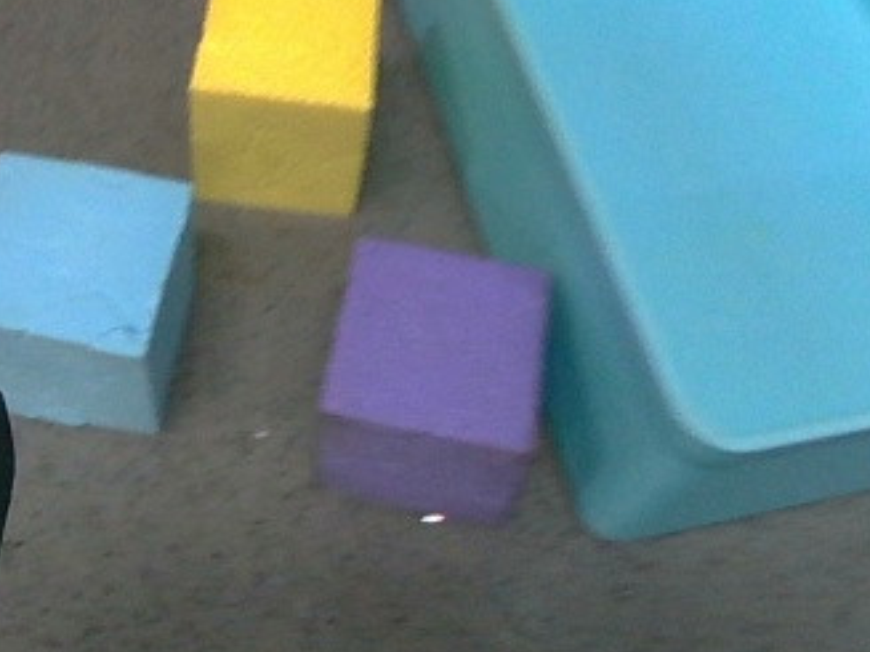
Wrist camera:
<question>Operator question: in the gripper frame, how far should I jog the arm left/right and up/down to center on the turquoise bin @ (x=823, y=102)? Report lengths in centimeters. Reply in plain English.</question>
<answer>In the gripper's own frame, pointing the fingers straight at the turquoise bin @ (x=823, y=102) calls for a shift of 19.8 cm right and 12.8 cm down.</answer>
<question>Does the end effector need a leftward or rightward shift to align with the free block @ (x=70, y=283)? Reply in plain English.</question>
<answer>The free block @ (x=70, y=283) lies to the gripper's left.</answer>
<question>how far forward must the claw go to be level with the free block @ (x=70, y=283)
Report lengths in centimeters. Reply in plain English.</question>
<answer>Along the tool axis, the free block @ (x=70, y=283) sits beyond the tool tip by 16.8 cm.</answer>
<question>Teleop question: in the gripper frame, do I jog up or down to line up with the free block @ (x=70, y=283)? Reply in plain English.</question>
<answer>For pointing at the free block @ (x=70, y=283), the required vertical shift in gripper coordinates is down.</answer>
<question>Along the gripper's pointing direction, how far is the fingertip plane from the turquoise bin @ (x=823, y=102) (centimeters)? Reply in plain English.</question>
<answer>In the gripper's forward direction, the gap from the tips to the turquoise bin @ (x=823, y=102) measures 33.7 cm.</answer>
